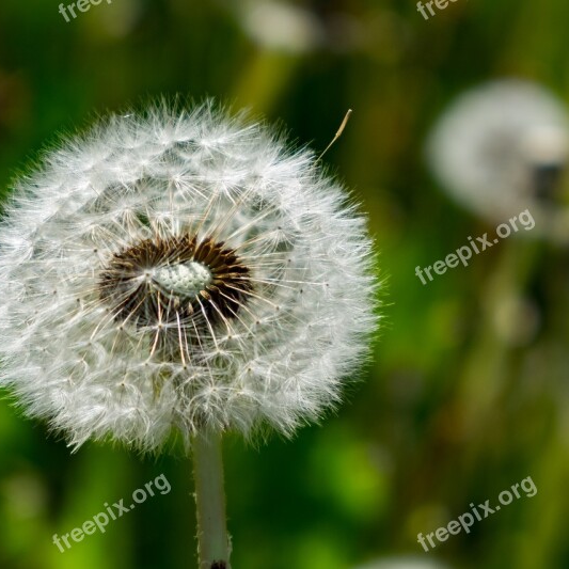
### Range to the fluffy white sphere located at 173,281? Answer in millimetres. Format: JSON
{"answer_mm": 185}

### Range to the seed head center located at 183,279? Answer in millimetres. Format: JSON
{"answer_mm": 185}

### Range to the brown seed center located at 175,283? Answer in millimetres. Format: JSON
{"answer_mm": 185}

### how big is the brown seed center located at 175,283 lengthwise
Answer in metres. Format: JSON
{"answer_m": 0.017}

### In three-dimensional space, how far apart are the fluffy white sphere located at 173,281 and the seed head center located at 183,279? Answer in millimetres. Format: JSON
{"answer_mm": 1}

